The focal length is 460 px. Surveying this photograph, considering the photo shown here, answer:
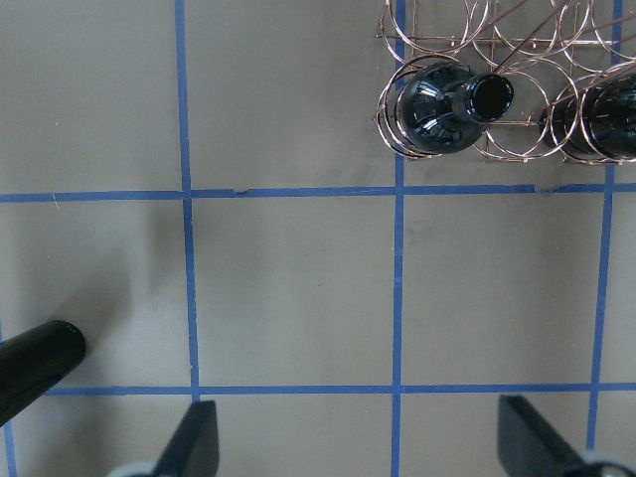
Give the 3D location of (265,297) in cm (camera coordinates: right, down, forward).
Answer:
(-6.4, 7.0, 55.0)

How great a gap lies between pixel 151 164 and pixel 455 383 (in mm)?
443

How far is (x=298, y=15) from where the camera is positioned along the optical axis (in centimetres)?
50.8

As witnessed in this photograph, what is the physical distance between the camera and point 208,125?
525mm

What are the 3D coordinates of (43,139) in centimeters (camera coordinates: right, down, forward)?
(-31.9, -11.4, 53.1)

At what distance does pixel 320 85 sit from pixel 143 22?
8.19 inches

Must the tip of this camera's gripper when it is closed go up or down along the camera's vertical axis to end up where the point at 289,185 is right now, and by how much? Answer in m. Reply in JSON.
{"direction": "up", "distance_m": 0.119}

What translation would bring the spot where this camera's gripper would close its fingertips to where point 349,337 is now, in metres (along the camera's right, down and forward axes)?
(0.023, 0.061, 0.394)

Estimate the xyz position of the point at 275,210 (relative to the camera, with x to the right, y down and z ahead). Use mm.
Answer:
(-51, -33, 536)

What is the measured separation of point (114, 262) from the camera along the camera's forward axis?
54.9 centimetres

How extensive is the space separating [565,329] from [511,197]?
6.80 inches

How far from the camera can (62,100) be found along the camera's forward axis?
524mm

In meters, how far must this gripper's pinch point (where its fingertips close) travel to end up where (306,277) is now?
0.387

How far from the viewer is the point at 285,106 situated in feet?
1.709

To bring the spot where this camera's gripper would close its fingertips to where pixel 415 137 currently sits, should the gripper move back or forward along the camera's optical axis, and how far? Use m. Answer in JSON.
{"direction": "forward", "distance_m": 0.210}

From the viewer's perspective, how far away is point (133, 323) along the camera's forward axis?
21.98 inches

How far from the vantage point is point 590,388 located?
1.826ft

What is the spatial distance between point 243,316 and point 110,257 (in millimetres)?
172

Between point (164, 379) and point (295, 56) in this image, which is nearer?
point (295, 56)

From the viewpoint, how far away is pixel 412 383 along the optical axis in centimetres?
56.0

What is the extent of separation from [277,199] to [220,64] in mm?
163

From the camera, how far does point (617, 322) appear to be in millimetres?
546

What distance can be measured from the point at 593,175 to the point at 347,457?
445mm

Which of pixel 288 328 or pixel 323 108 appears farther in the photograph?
pixel 288 328

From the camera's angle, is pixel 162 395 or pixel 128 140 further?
pixel 162 395
